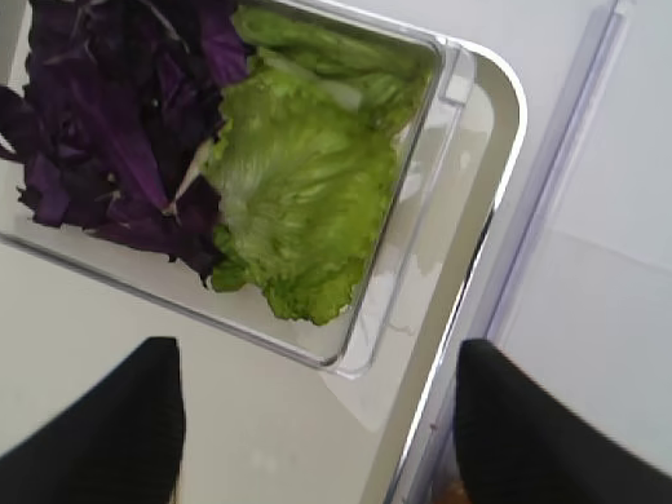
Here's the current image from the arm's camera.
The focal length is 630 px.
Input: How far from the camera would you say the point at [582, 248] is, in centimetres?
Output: 28 cm
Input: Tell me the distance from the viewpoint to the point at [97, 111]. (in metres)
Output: 0.26 m
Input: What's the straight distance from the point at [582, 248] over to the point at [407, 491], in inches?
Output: 6 in
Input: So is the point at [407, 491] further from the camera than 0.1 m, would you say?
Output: yes
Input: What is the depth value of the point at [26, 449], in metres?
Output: 0.08 m
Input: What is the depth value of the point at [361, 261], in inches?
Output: 11 in
